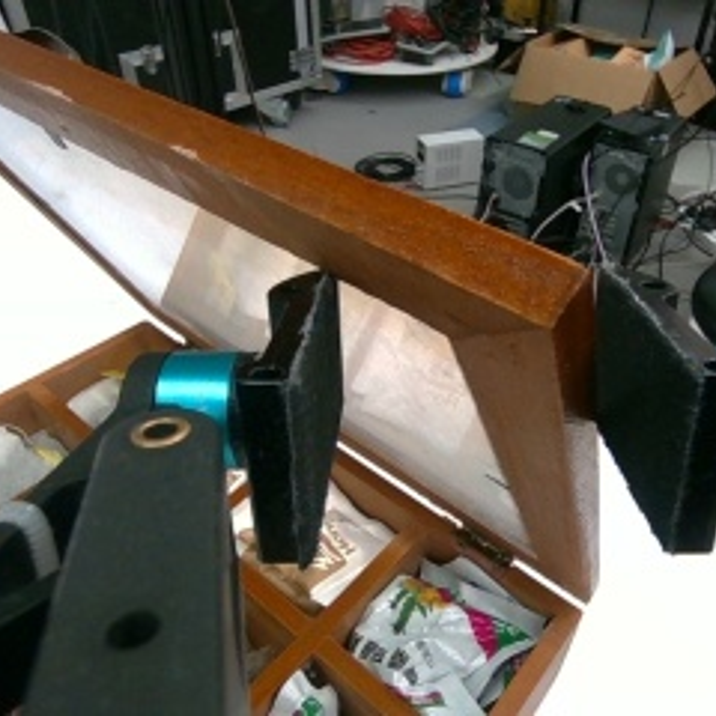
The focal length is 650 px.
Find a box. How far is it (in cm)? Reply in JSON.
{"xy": [580, 64], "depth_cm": 225.4}
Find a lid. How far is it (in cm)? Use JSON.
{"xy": [305, 216], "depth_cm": 10.7}
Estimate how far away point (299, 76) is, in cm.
247.1
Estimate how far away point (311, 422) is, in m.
0.088
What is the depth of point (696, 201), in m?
1.976
